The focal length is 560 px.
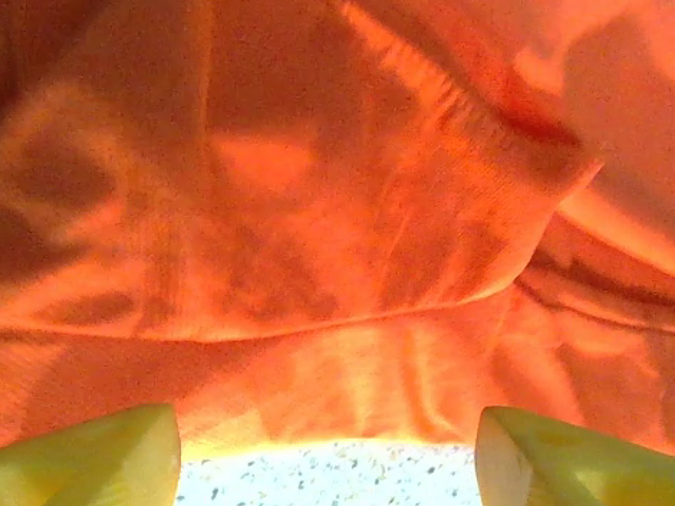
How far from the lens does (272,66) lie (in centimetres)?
14.9

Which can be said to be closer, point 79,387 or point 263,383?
point 79,387

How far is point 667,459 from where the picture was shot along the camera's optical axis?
7.4cm

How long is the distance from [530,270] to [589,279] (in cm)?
5.2

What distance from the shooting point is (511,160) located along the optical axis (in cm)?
17.0

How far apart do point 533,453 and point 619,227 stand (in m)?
0.21

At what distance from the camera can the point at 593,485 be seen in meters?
0.07

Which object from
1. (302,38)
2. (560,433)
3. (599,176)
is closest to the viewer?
(560,433)

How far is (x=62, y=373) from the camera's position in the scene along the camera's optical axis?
12.7 cm

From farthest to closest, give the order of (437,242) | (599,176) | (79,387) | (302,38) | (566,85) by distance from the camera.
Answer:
(599,176)
(566,85)
(437,242)
(302,38)
(79,387)

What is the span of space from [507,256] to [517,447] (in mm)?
108

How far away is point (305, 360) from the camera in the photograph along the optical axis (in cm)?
16.7

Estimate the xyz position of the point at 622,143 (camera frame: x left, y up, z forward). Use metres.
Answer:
(-0.126, 0.049, 0.248)

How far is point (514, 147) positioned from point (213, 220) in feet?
0.31

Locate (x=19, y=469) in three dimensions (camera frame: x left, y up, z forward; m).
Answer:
(0.041, -0.028, 0.071)

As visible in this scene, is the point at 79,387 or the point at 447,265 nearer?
the point at 79,387

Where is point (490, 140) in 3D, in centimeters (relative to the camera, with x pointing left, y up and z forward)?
(-4.6, 3.4, 16.9)

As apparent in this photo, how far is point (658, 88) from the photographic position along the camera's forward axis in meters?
0.26

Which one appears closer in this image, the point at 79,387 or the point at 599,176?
the point at 79,387

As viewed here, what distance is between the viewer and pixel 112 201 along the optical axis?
0.12 m

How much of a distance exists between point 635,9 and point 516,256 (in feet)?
0.44

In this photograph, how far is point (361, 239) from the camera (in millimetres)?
168
